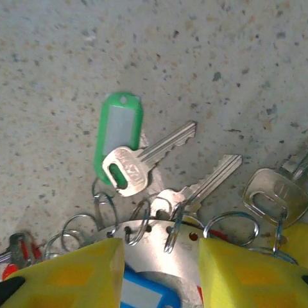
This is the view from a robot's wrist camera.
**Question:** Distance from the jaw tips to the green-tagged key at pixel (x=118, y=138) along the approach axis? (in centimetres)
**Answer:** approximately 5.3cm

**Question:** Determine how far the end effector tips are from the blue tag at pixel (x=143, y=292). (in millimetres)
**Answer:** approximately 59mm

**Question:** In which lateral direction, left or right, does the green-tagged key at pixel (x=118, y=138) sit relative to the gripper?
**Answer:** left

